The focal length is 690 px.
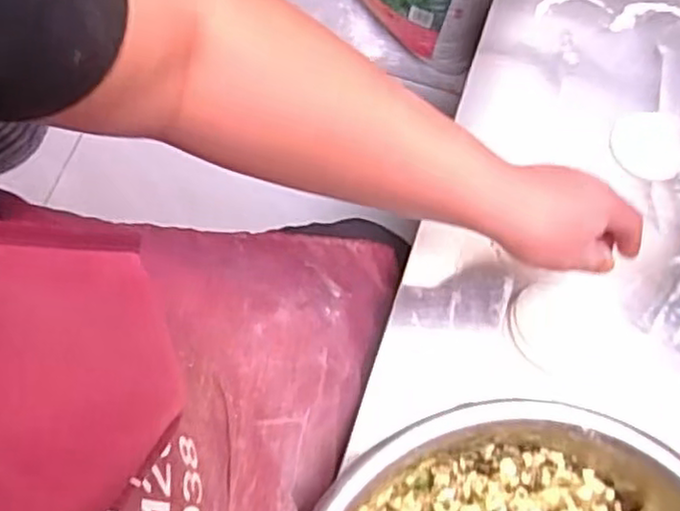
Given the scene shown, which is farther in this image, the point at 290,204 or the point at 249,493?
the point at 290,204

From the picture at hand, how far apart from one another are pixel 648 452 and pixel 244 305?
11.63 inches

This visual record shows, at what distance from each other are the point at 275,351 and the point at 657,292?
338mm

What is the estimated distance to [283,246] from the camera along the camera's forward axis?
59.3cm

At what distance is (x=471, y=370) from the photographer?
580mm

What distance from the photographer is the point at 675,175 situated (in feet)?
2.085

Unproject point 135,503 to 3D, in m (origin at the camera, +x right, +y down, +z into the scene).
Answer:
(-0.090, 0.109, 0.309)

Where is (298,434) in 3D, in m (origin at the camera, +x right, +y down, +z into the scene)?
(-0.031, 0.133, 0.520)

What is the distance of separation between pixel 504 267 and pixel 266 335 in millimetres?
223

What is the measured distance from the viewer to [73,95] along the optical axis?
0.921 feet

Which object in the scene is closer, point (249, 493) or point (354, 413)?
point (249, 493)

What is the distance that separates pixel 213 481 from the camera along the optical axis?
0.376 m

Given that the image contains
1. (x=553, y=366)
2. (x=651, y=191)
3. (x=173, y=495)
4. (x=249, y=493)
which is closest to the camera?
(x=173, y=495)

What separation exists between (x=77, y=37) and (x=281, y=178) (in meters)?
0.175

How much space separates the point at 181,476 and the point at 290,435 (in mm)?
170

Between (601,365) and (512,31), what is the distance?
0.335m

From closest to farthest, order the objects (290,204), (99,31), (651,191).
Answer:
(99,31)
(651,191)
(290,204)

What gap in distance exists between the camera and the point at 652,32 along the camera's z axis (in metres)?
0.685

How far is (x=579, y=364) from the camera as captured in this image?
1.883 ft

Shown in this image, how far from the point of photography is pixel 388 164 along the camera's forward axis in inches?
15.69

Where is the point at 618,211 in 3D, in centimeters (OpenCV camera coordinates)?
(18.3, -2.9, 45.0)

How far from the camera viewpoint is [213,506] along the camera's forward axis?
37.3 centimetres

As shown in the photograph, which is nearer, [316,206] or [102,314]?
[102,314]
